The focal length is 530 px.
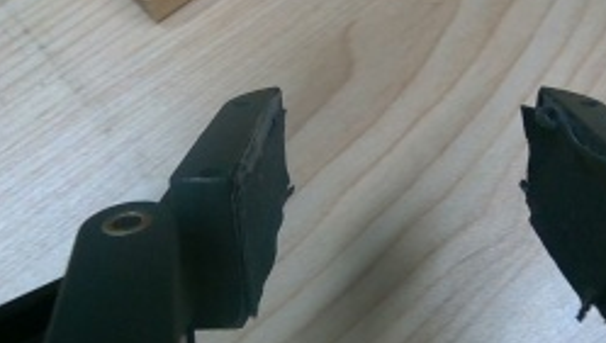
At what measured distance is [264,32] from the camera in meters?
0.159

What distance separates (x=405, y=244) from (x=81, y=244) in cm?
8.5

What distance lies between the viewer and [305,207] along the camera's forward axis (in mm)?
142

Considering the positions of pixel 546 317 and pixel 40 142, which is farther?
pixel 40 142

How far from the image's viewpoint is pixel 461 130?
0.146m

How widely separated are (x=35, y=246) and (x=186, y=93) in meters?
0.054

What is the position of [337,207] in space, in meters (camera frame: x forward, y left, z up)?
(0.142, -0.009, -0.010)

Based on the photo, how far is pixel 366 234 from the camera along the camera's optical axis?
0.139 metres

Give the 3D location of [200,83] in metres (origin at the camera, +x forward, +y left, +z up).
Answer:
(0.154, 0.028, 0.025)

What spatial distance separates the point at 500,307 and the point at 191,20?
11.9 centimetres

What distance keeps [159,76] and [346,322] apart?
8.6cm

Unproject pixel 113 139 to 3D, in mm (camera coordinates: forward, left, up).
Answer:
(151, 51, 9)

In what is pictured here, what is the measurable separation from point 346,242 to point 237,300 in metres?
0.059

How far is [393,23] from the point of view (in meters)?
0.158

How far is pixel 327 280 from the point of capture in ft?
0.447

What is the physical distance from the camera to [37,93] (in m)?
0.156

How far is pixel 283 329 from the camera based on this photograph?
133 millimetres

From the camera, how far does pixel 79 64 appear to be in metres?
0.158
